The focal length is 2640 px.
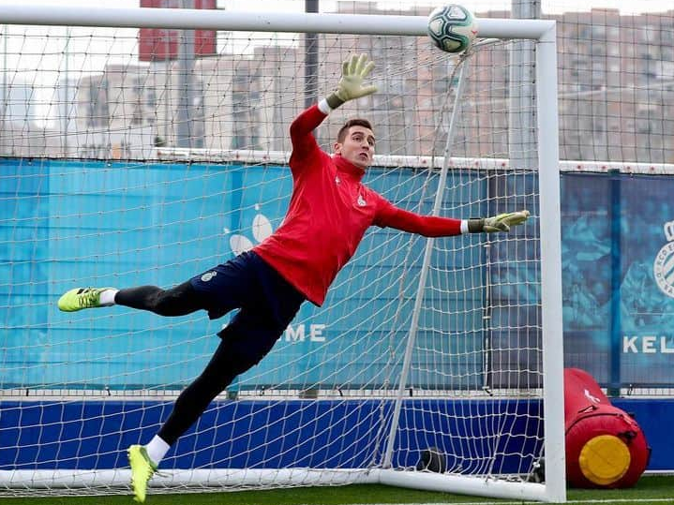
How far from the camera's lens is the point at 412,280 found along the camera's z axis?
20326mm

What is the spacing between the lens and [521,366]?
20683 millimetres

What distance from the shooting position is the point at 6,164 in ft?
62.0

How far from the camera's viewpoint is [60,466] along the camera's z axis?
19070mm

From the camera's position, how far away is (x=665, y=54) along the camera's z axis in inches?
1173

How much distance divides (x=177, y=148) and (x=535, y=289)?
3.06 meters

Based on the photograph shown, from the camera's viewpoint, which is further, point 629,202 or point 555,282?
point 629,202

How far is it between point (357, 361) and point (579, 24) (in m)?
5.74

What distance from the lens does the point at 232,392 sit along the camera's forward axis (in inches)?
779

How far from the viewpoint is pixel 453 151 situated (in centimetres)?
2093

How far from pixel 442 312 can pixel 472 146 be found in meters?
1.42

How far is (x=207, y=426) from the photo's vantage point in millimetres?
19559

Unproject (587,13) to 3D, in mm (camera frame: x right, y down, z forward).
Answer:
(2257, -2156, 23836)

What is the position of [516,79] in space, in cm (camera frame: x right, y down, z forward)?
(139, -135, 2058)

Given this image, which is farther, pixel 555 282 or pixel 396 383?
pixel 396 383

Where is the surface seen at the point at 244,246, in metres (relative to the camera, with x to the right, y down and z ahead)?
(-0.70, -0.04, 19.83)

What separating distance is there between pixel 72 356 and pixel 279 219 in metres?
2.04

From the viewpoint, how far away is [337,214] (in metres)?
14.0

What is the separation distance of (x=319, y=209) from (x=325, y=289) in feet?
1.46

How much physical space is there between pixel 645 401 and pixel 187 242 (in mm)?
4086
